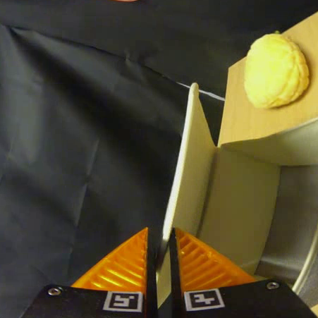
Query: Work out how far the spot at pixel [58, 127] is from the yellow plush ball @ [275, 70].
Result: ~78.6 centimeters
Query: dist the spot at pixel [216, 44] to the spot at pixel [72, 193]?
Result: ~82.7 centimeters
Query: Camera distance of the spot at pixel [285, 49]?
Result: ~34.0 centimeters
Query: Compute the norm of the vector from the spot at pixel [204, 34] to the spot at pixel [285, 49].
Result: ~40.2 centimeters
